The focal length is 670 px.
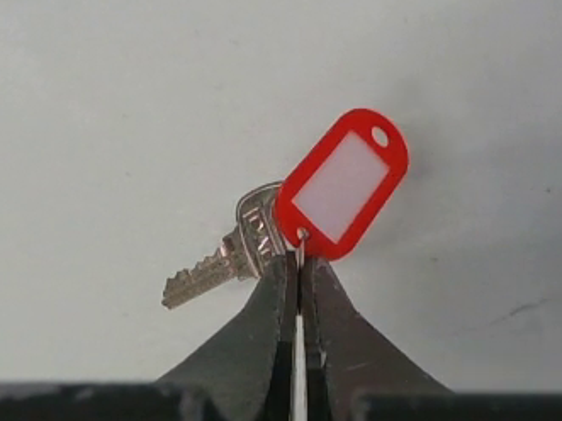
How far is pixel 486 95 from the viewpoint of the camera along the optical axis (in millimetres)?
194

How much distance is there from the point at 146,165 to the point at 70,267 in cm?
4.4

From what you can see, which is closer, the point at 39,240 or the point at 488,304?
the point at 488,304

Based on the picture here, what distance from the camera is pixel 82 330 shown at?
0.227 metres

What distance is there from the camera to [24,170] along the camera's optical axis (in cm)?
23.2

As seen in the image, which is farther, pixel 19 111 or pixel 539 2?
pixel 19 111

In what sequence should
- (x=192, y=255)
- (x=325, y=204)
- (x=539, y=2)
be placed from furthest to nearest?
(x=192, y=255), (x=539, y=2), (x=325, y=204)

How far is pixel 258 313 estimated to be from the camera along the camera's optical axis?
0.351 ft

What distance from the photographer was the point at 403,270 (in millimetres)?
200

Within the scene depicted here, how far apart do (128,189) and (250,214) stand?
4.6cm

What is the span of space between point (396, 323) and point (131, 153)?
0.334ft

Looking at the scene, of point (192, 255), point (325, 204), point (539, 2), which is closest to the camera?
point (325, 204)

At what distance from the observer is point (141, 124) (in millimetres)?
221

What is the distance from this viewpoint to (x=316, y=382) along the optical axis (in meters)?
0.081

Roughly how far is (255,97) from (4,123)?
0.300 ft

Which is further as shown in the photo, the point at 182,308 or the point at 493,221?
the point at 182,308

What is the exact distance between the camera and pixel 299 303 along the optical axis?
0.380 ft

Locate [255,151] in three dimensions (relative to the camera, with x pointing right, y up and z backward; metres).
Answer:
(-0.008, 0.019, -0.211)

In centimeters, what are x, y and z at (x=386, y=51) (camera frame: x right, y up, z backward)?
(3.2, 4.9, -20.1)

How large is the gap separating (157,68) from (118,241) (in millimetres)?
59

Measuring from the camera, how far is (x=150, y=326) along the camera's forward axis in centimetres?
22.0

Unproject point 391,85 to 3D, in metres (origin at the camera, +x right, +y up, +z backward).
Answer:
(0.034, 0.038, -0.200)
